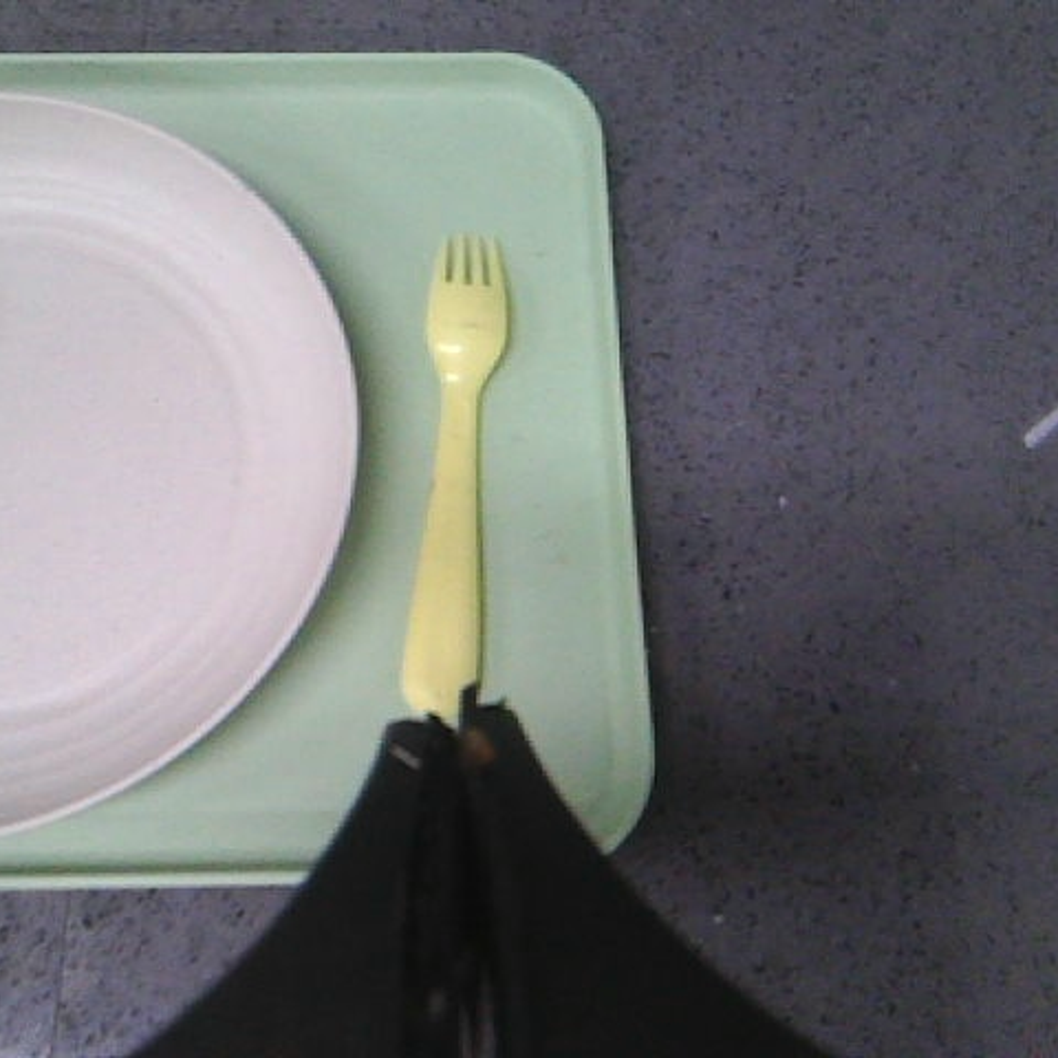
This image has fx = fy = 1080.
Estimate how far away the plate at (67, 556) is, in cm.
32.5
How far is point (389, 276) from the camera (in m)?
0.357
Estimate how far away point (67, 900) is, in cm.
29.5
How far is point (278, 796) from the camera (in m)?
0.302
